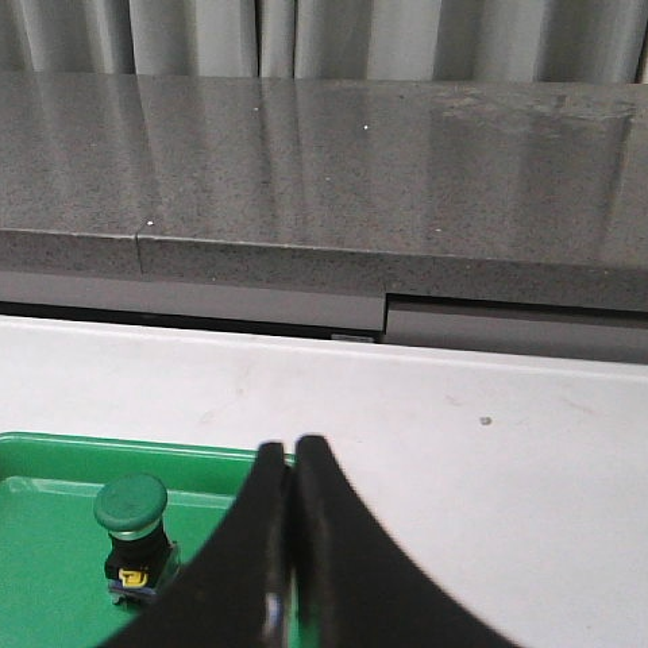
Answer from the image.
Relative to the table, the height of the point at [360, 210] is 9.8 cm.
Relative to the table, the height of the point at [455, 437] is 0.0 cm.
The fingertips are 26.5 cm off the table.
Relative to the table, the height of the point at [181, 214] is 9.8 cm.
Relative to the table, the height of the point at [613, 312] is 4.6 cm.
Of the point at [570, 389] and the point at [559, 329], the point at [559, 329] is higher.
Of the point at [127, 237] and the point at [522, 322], the point at [127, 237] is higher.
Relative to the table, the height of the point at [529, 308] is 4.3 cm.
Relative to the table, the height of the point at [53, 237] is 9.1 cm.
